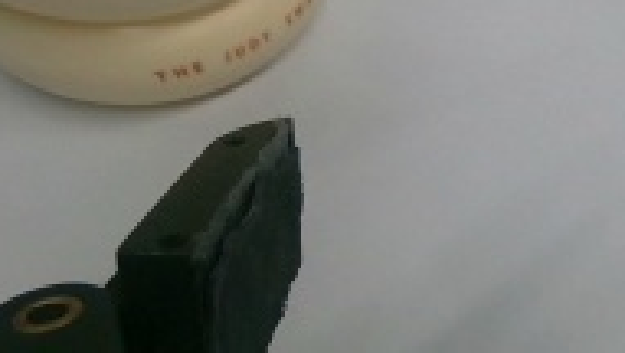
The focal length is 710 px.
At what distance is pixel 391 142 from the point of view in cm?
20.4

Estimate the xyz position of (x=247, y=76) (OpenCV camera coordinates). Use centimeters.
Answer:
(-1.8, -3.0, 21.6)

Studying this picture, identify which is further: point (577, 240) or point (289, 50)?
point (289, 50)

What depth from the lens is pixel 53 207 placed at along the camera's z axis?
195 mm

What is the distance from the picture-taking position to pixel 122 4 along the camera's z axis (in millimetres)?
166

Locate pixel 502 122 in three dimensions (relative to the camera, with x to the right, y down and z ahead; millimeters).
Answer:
(57, -16, 206)

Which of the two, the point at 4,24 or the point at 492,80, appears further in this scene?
the point at 492,80

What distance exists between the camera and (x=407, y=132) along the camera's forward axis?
8.07 inches

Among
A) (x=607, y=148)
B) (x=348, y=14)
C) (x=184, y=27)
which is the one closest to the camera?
(x=184, y=27)

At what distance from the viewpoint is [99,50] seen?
18.1 cm

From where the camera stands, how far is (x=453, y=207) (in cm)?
19.2

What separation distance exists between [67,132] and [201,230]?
0.467 ft

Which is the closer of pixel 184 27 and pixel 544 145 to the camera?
pixel 184 27

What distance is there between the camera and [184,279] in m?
0.072

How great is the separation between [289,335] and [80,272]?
5.3 centimetres

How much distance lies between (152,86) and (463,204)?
8.7cm

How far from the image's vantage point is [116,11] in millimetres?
168

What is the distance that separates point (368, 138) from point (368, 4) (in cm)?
5.3

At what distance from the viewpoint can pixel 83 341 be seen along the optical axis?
69 mm

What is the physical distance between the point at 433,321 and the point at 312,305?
3.0 centimetres

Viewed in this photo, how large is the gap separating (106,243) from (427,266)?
8.0cm

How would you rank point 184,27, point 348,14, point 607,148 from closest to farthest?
point 184,27 → point 607,148 → point 348,14

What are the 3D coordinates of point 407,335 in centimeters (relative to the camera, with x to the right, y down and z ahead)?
(2.4, 3.9, 17.5)
